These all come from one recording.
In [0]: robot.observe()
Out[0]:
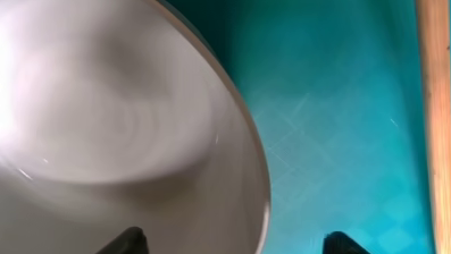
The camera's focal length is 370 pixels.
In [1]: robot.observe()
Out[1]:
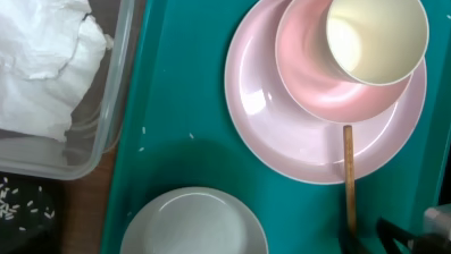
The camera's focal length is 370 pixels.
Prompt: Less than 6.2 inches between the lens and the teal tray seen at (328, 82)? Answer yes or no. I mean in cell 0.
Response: yes

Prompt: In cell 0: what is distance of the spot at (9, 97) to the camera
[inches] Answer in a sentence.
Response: From the lens, the spot at (9, 97) is about 5.0 inches away.

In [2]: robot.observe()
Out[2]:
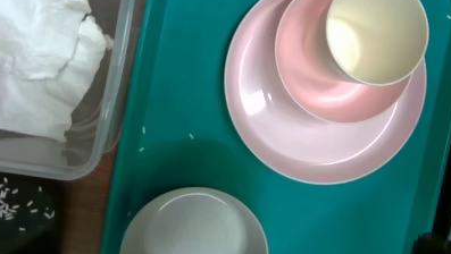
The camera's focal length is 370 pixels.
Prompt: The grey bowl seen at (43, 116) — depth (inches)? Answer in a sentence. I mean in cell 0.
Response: The camera's distance to the grey bowl seen at (43, 116) comes out to 5.2 inches.

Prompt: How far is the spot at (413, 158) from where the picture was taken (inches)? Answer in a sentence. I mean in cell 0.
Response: The spot at (413, 158) has a depth from the camera of 5.2 inches.

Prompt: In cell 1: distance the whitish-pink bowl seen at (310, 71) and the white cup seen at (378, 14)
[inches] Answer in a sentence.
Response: Between the whitish-pink bowl seen at (310, 71) and the white cup seen at (378, 14), the distance is 2.9 inches.

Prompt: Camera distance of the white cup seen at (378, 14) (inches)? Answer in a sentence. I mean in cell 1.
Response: From where the picture was taken, the white cup seen at (378, 14) is about 11.2 inches away.

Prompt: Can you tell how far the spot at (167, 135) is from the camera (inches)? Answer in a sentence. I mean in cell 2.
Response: The camera sees the spot at (167, 135) at a depth of 13.3 inches.

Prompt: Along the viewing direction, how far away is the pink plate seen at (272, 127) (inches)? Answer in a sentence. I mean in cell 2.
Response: From the lens, the pink plate seen at (272, 127) is about 13.3 inches away.

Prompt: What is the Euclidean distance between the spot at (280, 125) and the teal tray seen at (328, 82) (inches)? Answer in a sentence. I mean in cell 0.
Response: Going straight from the spot at (280, 125) to the teal tray seen at (328, 82) covers 0.9 inches.

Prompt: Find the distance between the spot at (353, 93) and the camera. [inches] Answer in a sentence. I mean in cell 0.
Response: Along the camera's viewing axis, the spot at (353, 93) is 4.8 inches out.

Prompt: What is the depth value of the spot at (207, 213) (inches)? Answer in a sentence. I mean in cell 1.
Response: The spot at (207, 213) appears at a camera distance of 13.5 inches.

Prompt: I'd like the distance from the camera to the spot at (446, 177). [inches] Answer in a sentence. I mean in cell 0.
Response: Looking through the camera, the spot at (446, 177) is about 4.7 inches away.

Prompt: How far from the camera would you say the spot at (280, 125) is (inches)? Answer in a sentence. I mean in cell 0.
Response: The spot at (280, 125) appears at a camera distance of 5.1 inches.

